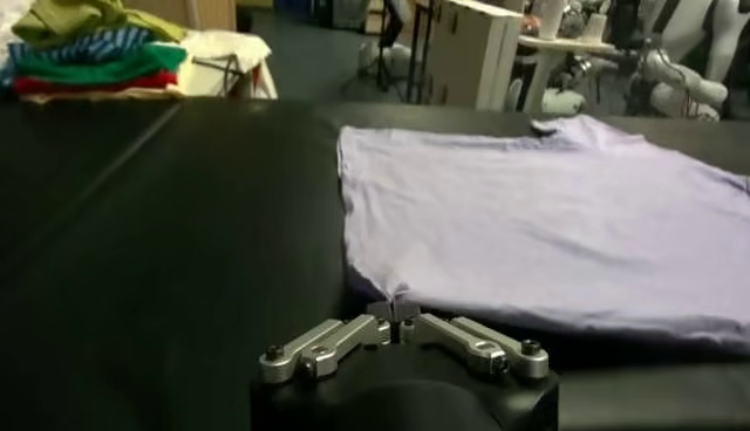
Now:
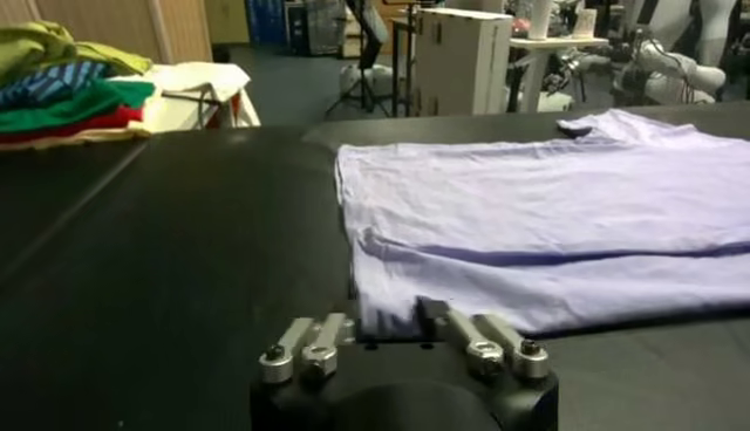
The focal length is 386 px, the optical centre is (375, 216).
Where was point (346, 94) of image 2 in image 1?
[363, 71]
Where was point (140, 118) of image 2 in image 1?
[175, 82]
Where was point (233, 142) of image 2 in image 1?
[252, 111]
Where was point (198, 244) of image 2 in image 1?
[223, 187]
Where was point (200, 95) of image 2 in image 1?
[226, 65]
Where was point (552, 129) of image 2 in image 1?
[527, 127]
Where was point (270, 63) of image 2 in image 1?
[292, 33]
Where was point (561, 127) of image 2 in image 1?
[533, 126]
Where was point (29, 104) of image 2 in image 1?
[88, 62]
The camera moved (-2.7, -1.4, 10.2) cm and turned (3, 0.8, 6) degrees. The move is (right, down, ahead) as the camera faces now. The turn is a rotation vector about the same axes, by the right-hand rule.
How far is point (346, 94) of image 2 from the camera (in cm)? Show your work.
Same point in image 1: (363, 71)
Lens distortion: small
Corrected for the turn = (363, 71) rotated by (-3, -0.8, -6) degrees = (344, 96)
Shift in x = 344 − 346 = -2 px, too small to triangulate
Depth ≈ 351.8 cm
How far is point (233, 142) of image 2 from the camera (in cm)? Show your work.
Same point in image 1: (252, 111)
Lens distortion: small
Corrected for the turn = (252, 111) rotated by (-3, -0.8, -6) degrees = (238, 145)
Shift in x = 238 − 233 = 5 px, too small to triangulate
Depth ≈ 51.7 cm
